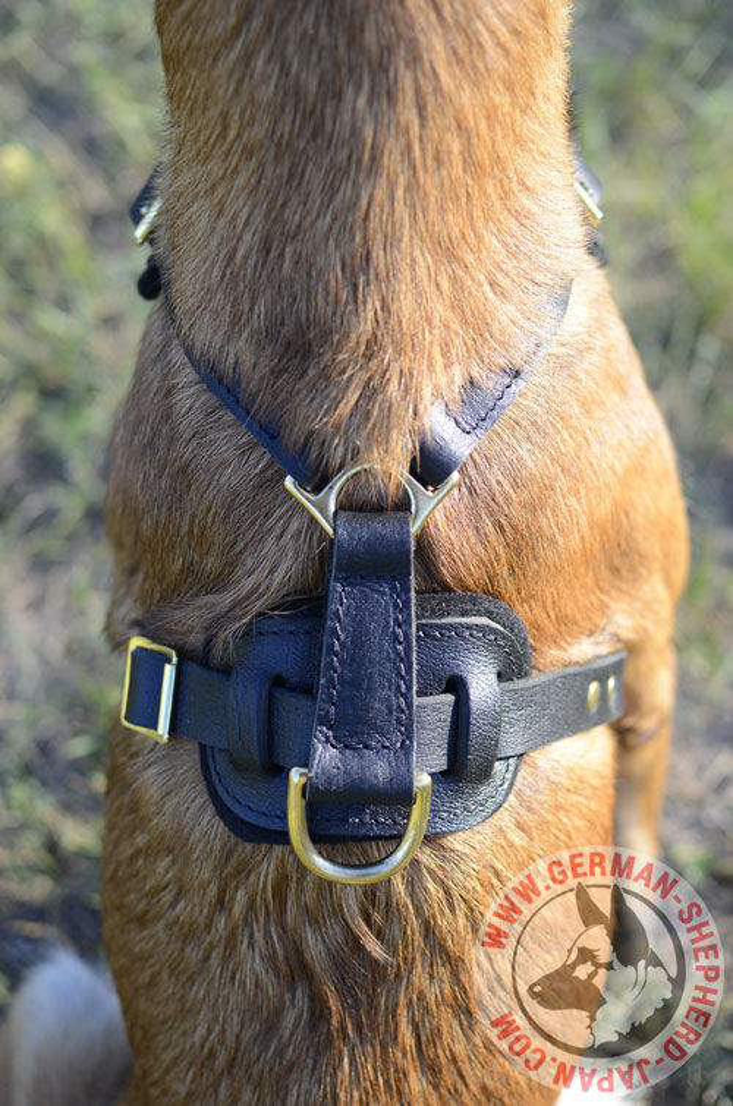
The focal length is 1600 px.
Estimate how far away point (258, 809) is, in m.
0.58
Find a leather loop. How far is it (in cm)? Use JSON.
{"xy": [365, 667], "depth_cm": 54.7}
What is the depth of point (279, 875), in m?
0.59
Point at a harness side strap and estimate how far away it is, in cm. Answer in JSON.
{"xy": [436, 712], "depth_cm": 56.9}
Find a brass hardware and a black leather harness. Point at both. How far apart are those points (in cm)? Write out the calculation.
Brass hardware: pixel (336, 485), depth ~ 55.3 cm
Black leather harness: pixel (368, 673), depth ~ 54.7 cm
Offset in the image plane ~ 6.5 cm
Depth offset = 55.3 - 54.7 = 0.6 cm
Distance = sqrt(offset in the image plane**2 + depth offset**2) = sqrt(6.5**2 + 0.6**2) = 6.5 cm
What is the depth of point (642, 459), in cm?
65.1
